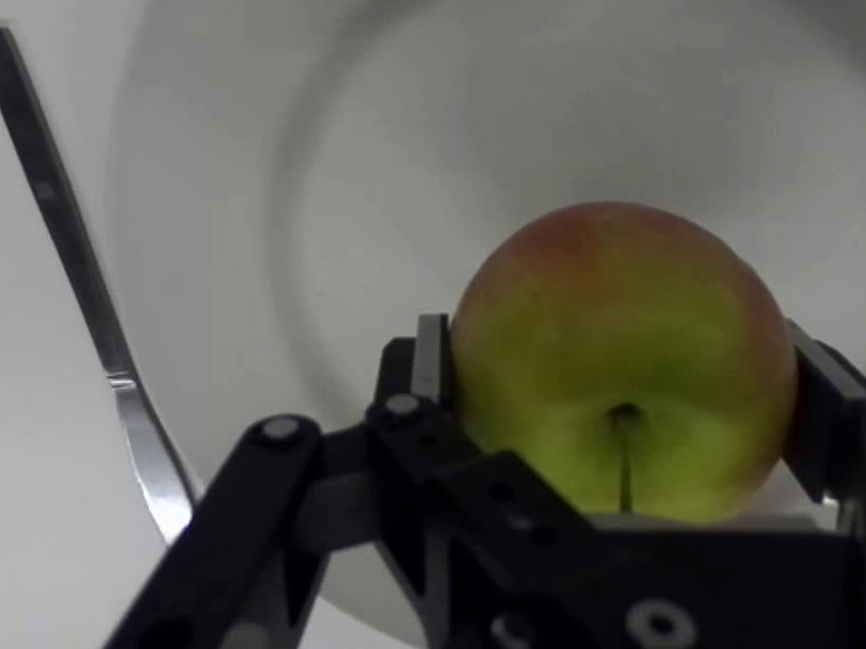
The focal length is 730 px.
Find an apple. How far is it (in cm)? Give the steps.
Pixel: (627, 307)
Edge pixels: (480, 266), (779, 457)
Size in pixels = sqrt((779 - 480)^2 + (457 - 266)^2) = 355 px
True size ≈ 6.8 cm
Distance from the camera = focal length * true size / size in pixels = 730 * 6.8 / 355 = 14.0 cm
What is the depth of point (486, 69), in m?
0.188
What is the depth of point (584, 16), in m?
0.182
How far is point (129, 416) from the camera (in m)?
0.243
